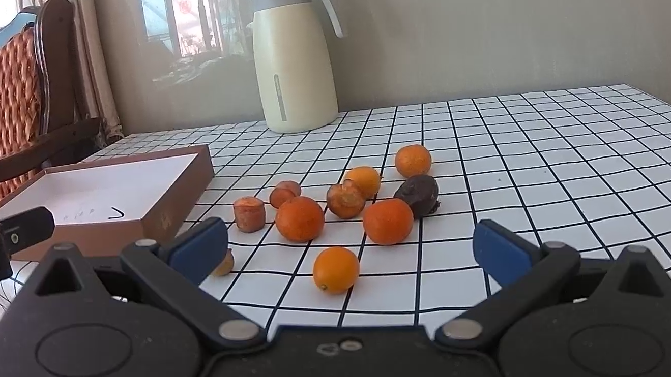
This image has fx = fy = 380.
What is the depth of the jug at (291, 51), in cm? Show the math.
Physical span ≈ 12.5 cm
Opposite edges: (254, 56), (326, 47)
Span in the image = √((326 - 254)² + (56 - 47)²) = 73 px
Depth = focal length × physical span / span in the image = 380 × 12.5 / 73 = 65.1 cm
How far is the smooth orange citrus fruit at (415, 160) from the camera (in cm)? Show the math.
Physical span ≈ 4.0 cm
Opposite edges: (394, 164), (431, 157)
Span in the image = √((431 - 394)² + (164 - 157)²) = 38 px
Depth = focal length × physical span / span in the image = 380 × 4.0 / 38 = 40.0 cm
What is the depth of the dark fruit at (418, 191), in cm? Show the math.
Physical span ≈ 3.8 cm
Opposite edges: (406, 179), (436, 209)
Span in the image = √((436 - 406)² + (209 - 179)²) = 42 px
Depth = focal length × physical span / span in the image = 380 × 3.8 / 42 = 34.4 cm
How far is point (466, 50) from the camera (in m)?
0.68
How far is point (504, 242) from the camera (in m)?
0.10
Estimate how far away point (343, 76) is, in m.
0.74
